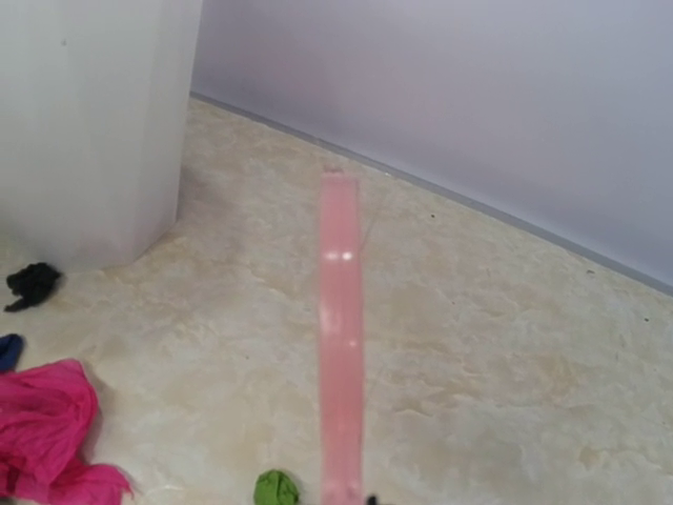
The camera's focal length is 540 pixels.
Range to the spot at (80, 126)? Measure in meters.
about 0.31 meters
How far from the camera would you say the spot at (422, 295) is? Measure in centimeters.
about 46 centimeters
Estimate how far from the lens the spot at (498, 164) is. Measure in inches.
about 22 inches
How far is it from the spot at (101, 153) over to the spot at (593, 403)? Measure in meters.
about 0.41 meters
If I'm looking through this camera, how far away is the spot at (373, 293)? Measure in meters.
about 0.45 meters
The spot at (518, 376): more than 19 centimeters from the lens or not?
yes
